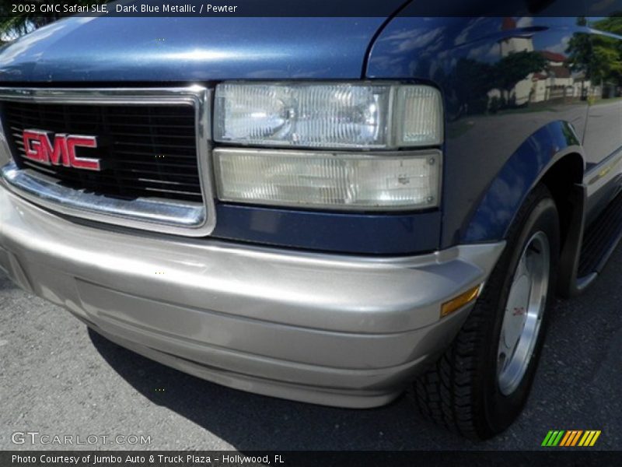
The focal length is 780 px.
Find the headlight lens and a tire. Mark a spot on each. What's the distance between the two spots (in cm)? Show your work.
Headlight lens: at (327, 115), depth ~ 154.1 cm
Tire: at (478, 351), depth ~ 178.7 cm
Offset in the image plane ~ 61.2 cm
Depth offset = 178.7 - 154.1 = 24.6 cm
Distance = sqrt(offset in the image plane**2 + depth offset**2) = sqrt(61.2**2 + 24.6**2) = 66.0 cm
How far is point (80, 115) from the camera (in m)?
1.818
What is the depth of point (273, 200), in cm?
160.5
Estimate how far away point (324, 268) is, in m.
1.564
